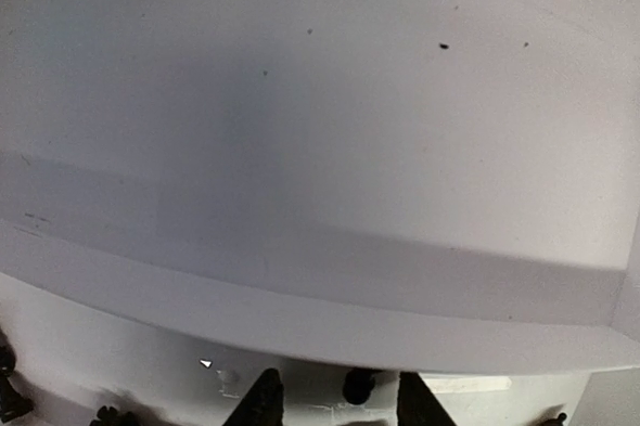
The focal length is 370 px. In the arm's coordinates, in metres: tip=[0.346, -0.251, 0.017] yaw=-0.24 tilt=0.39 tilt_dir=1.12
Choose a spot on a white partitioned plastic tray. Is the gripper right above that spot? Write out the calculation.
White partitioned plastic tray: at (382, 149)
Where the gripper would land: (340, 382)
Error right in the image ≈ 0.010 m
Error up in the image ≈ 0.065 m
Image right, in the arm's axes = (cos(yaw), sin(yaw)) = (cos(-0.24), sin(-0.24)) = (0.971, -0.238)
Image up, in the arm's axes = (-sin(yaw), cos(yaw)) = (0.238, 0.971)
Move = error right * image right + error up * image up = 0.010 * (0.971, -0.238) + 0.065 * (0.238, 0.971) = (0.025, 0.061) m
Goal = tip + move = (0.346, -0.251) + (0.025, 0.061) = (0.371, -0.190) m
Distance to move = sqrt(0.025^2 + 0.061^2) = 0.066 m
Lined up (within 0.02 m)? 0.066 >= 0.02, so no
